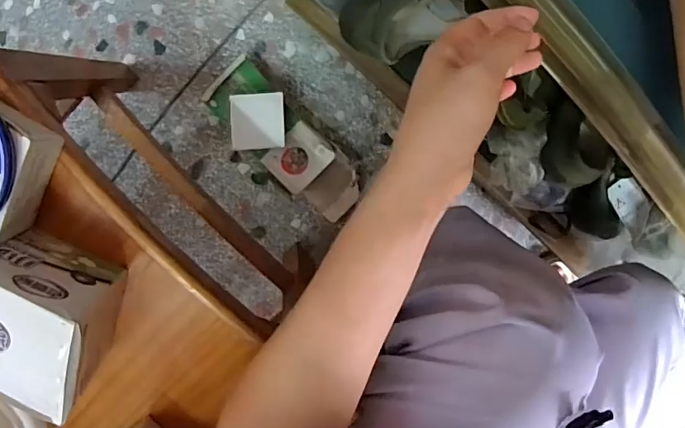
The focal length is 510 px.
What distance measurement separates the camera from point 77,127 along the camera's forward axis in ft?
2.237

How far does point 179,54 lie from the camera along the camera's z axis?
682mm

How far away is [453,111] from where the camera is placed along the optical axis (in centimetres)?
25.5

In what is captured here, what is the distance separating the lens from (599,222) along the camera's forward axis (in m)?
0.574

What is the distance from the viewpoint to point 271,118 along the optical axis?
59.8cm

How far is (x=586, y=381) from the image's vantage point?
320 millimetres

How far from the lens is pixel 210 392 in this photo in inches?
13.87

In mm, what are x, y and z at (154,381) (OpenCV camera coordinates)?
(-143, 124, 345)

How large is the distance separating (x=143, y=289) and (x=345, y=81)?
475 mm

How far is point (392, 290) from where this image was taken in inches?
11.73

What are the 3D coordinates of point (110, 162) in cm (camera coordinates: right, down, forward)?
(-35.4, -7.2, 71.2)

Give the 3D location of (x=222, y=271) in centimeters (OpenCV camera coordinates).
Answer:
(-18.7, 8.9, 76.9)

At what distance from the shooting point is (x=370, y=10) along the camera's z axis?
0.480 metres
